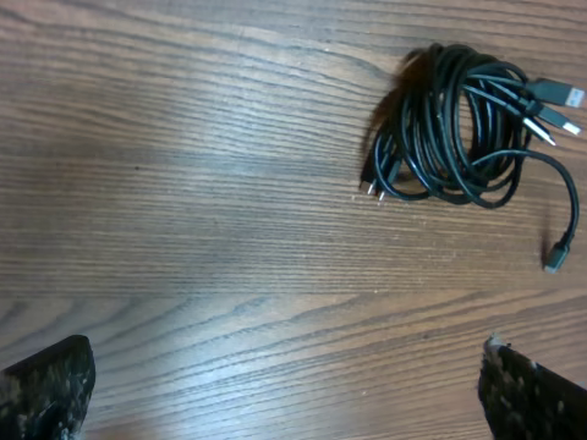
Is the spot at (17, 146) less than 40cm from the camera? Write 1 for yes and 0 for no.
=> 1
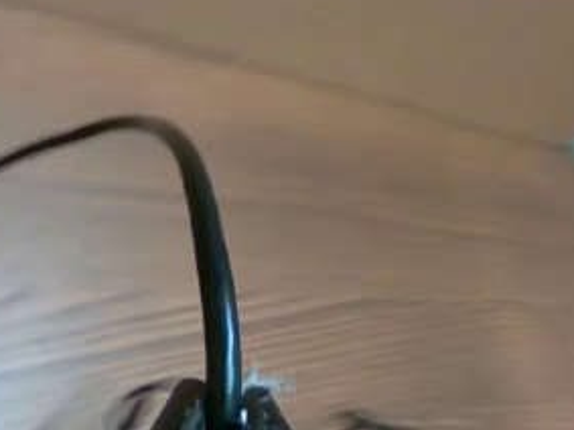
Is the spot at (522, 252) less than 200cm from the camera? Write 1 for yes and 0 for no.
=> 1
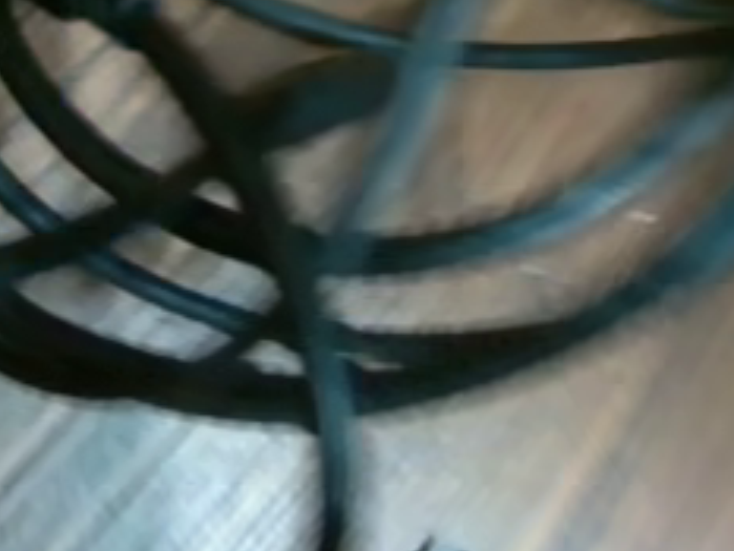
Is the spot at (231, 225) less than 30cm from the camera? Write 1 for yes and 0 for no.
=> 1
